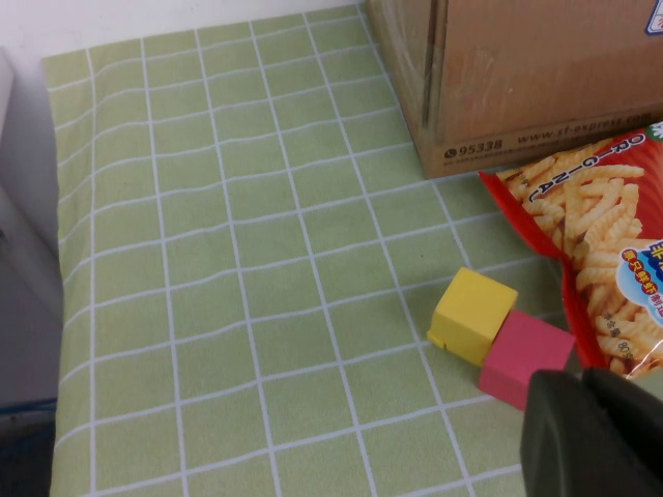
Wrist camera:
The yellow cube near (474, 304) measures 3 cm across.
